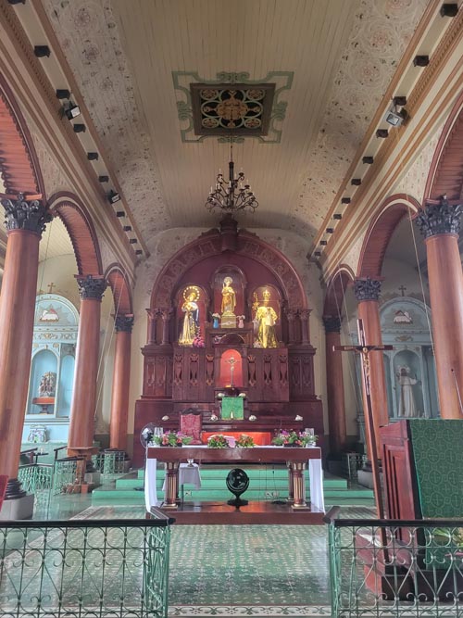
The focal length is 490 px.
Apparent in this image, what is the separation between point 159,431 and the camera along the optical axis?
9.09 m

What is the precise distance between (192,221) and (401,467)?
11927mm

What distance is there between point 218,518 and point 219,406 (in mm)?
5738

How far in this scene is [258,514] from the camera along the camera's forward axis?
7.39 meters

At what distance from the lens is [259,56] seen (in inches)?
317

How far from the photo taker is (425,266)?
585 inches

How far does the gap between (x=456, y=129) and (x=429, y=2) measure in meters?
1.60

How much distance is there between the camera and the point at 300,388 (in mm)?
14445

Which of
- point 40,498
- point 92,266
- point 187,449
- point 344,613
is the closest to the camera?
point 344,613

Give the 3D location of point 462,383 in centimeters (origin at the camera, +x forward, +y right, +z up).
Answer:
(680, 318, -102)

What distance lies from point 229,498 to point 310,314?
7371 millimetres

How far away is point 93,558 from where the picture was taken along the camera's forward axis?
5520 mm

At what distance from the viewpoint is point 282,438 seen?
27.7 feet

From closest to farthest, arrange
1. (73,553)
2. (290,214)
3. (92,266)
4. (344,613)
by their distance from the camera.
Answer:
(344,613), (73,553), (92,266), (290,214)

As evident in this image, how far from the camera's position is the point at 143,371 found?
1457 centimetres

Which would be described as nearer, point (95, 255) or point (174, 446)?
point (174, 446)

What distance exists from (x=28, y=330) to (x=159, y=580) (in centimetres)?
484

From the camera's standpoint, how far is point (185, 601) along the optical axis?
4.15 m

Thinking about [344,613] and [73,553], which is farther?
[73,553]

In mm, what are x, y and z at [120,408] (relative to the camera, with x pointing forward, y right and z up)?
(14227, -3185, -2852)

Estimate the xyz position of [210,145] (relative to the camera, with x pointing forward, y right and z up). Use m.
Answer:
(10.64, -0.45, 3.51)

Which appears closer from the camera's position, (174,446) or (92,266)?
(174,446)

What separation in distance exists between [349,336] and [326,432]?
9.87 ft
